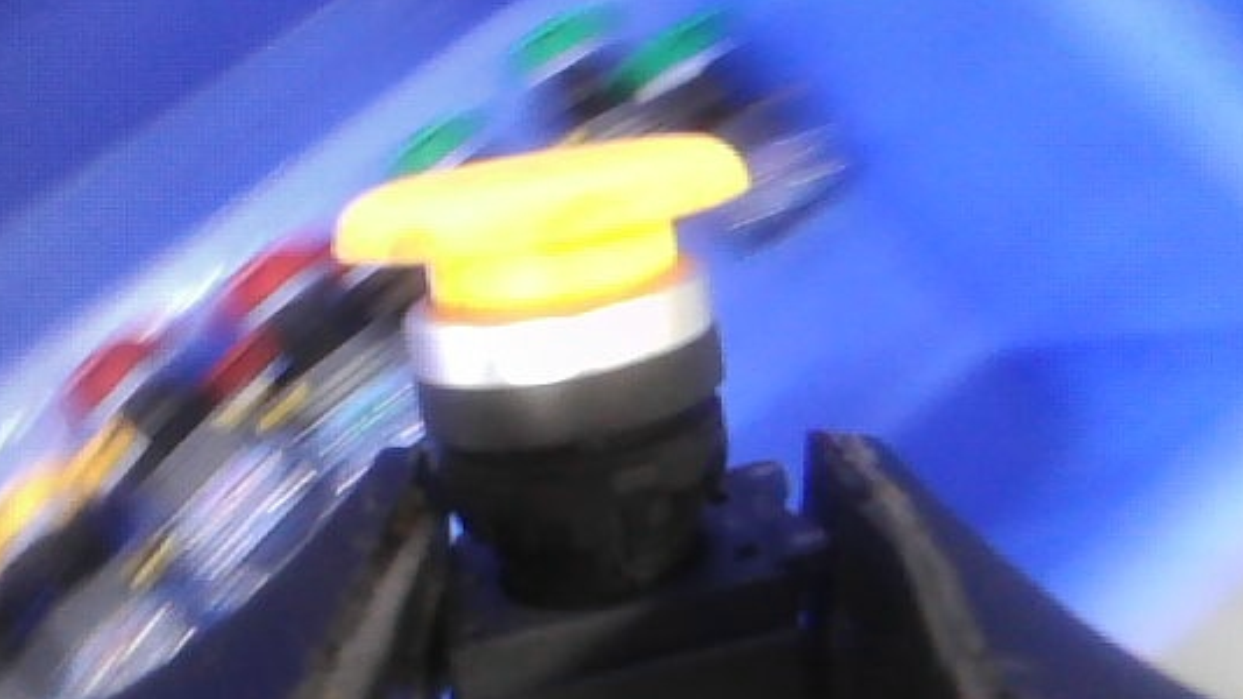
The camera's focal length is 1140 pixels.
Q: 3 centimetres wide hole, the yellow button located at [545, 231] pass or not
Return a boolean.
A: True
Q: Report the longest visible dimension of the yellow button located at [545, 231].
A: ~3.1 centimetres
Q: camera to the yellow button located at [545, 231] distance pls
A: ~9.1 centimetres
